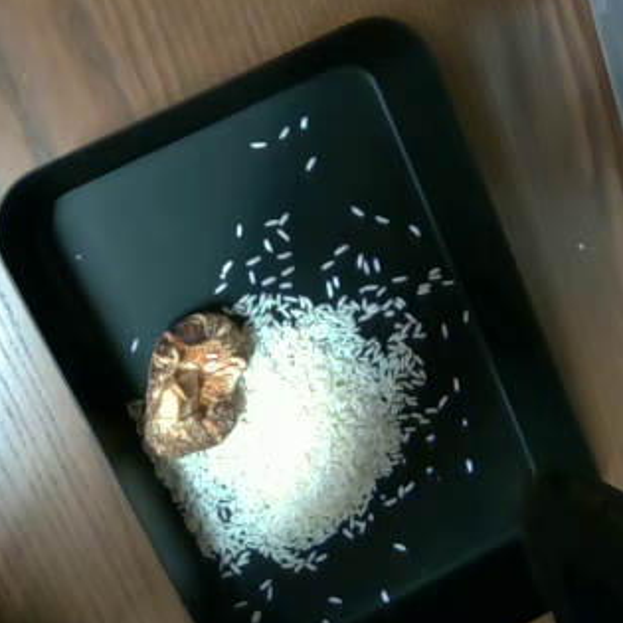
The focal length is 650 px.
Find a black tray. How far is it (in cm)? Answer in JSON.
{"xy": [117, 220], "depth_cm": 28.5}
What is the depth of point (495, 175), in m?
0.305
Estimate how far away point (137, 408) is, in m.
0.291
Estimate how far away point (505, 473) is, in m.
0.320
